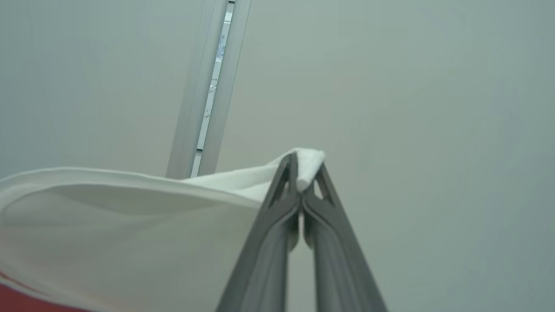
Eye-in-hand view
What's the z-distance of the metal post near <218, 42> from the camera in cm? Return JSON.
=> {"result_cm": 56.5}
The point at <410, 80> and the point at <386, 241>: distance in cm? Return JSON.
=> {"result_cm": 28.7}
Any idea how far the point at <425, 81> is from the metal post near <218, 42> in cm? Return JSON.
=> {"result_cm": 38.9}
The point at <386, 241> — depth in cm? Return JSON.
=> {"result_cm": 51.3}
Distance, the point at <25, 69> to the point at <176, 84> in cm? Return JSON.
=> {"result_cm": 32.9}
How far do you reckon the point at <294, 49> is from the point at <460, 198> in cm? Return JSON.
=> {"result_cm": 39.4}
